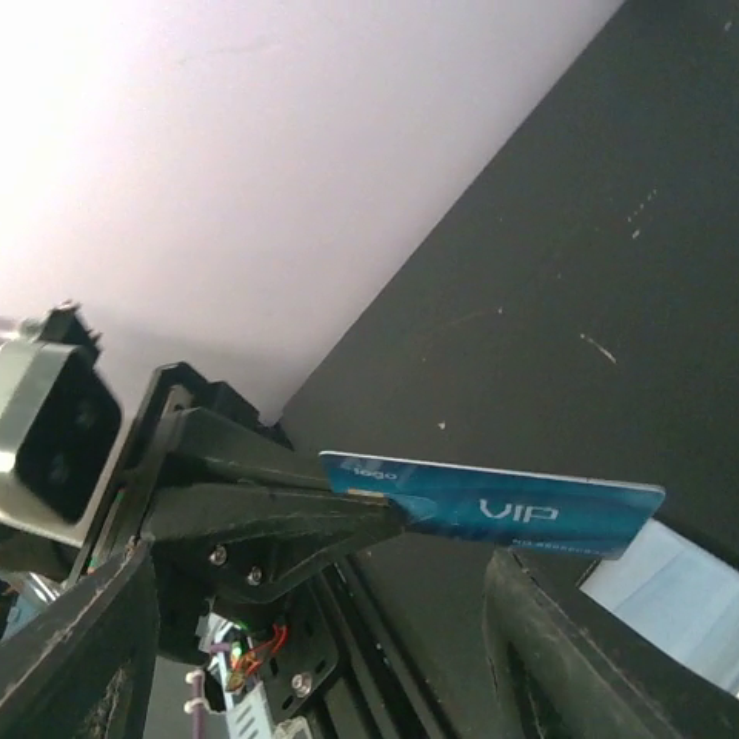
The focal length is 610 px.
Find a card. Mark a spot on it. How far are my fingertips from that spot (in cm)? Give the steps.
Where the fingertips would meet: pixel (320, 581), depth ≈ 9.6 cm
Card: pixel (499, 507), depth ≈ 17.1 cm
Ahead = object depth − fingertip depth = 17.1 − 9.6 = 7.5 cm
Right of the fingertips ≈ 5.3 cm
Down from the fingertips ≈ 0.5 cm
Total distance = √(ahead² + right² + down²) = √(7.5² + 5.3² + 0.5²) = 9.2 cm
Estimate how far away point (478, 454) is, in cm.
43.0
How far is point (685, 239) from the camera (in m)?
0.40
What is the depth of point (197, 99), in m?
0.64
